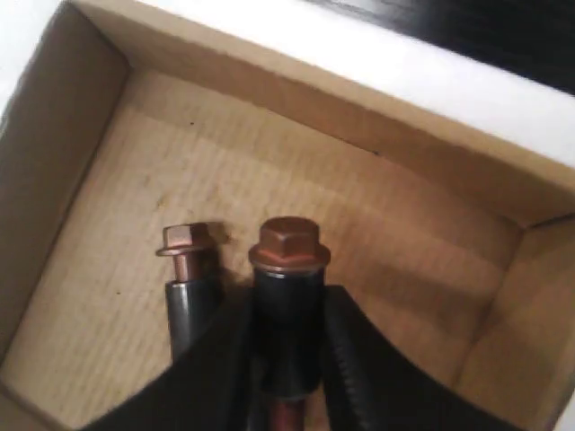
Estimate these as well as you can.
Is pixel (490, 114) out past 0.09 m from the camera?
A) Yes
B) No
A
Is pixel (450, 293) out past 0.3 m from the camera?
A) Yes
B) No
B
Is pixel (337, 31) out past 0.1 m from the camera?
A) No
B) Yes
B
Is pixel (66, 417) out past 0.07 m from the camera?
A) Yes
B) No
A
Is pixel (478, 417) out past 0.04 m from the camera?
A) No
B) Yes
B
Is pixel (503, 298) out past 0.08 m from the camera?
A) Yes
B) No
A
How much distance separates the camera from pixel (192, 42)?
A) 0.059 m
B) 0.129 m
B
